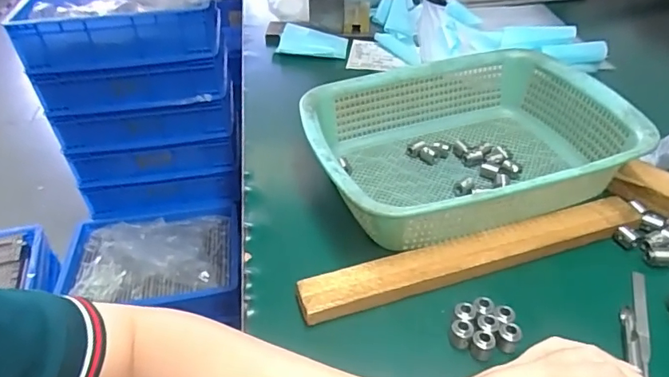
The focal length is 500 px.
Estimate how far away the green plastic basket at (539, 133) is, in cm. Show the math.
Endpoints: (327, 176), (628, 101)
Physical size ≈ 31.3 cm
Size in the image = √((628 - 327)² + (176 - 101)²) = 310 px
Depth = focal length × physical size / size in the image = 500 × 31.3 / 310 = 50.5 cm
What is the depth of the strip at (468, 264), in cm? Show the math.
Endpoints: (299, 305), (633, 210)
Physical size ≈ 30.0 cm
Size in the image = √((633 - 299)² + (305 - 210)²) = 347 px
Depth = focal length × physical size / size in the image = 500 × 30.0 / 347 = 43.2 cm
